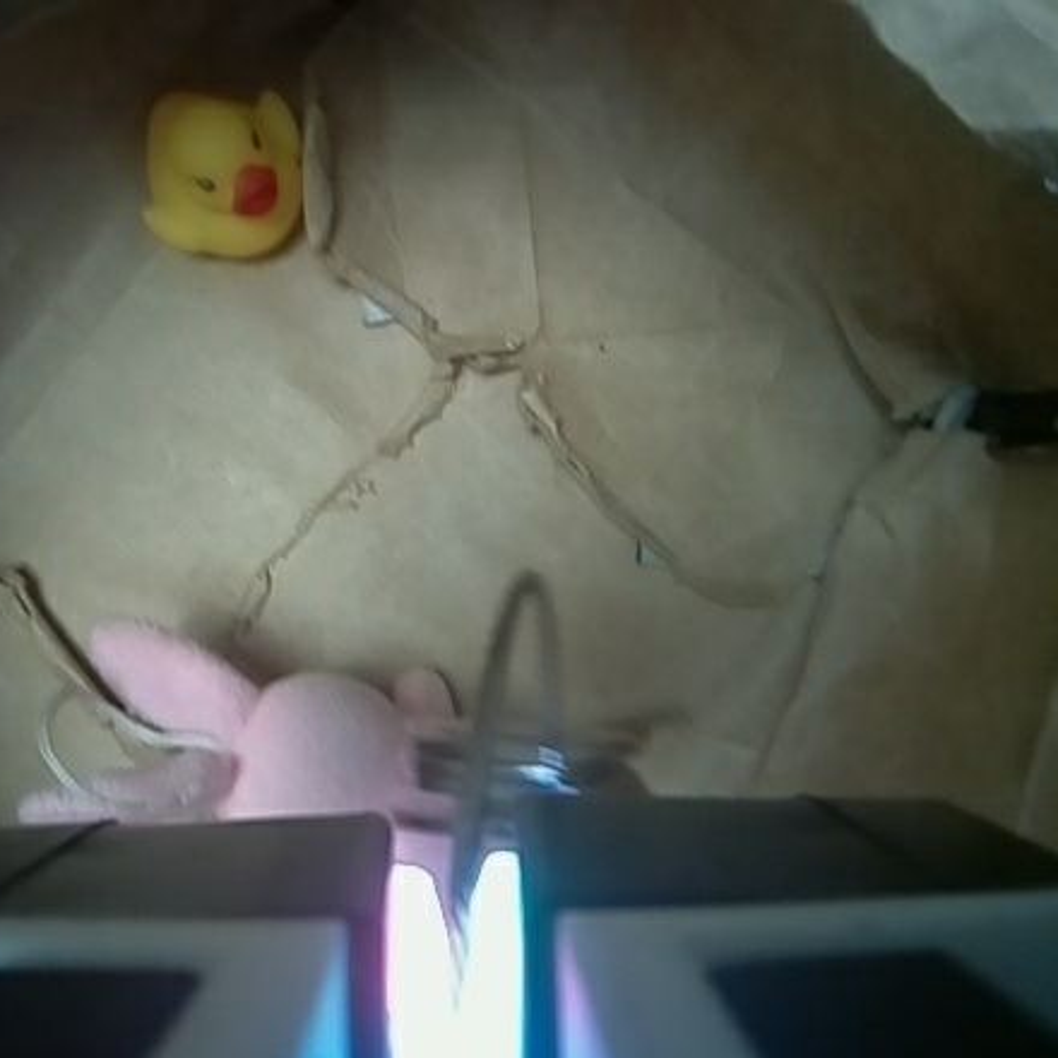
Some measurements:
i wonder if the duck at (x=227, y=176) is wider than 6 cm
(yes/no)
no

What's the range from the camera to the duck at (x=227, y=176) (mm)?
About 146 mm.

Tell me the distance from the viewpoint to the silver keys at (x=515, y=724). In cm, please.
Estimated at 17.0 cm.

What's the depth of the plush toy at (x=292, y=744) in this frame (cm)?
Roughly 13.4 cm from the viewpoint.

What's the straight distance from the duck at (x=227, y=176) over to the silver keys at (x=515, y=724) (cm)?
Just about 12.3 cm.

